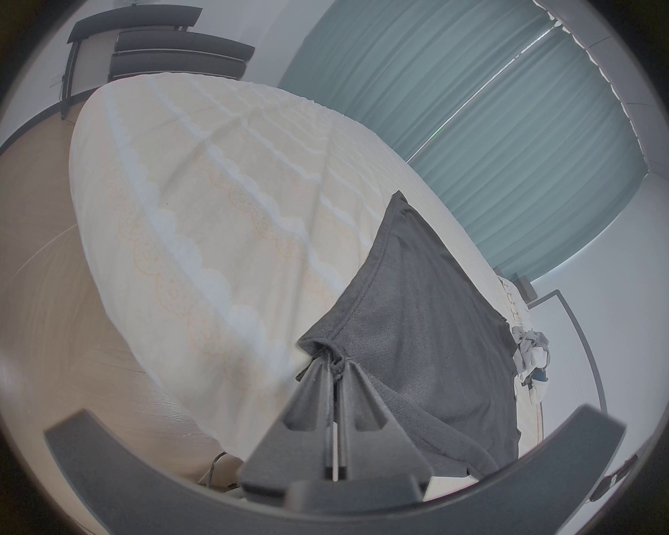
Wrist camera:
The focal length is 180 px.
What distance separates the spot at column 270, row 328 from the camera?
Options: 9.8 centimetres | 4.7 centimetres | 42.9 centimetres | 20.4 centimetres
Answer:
9.8 centimetres
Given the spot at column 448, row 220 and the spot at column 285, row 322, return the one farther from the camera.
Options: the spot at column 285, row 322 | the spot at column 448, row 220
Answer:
the spot at column 448, row 220
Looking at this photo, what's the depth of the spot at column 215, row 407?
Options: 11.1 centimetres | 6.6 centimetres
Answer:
6.6 centimetres
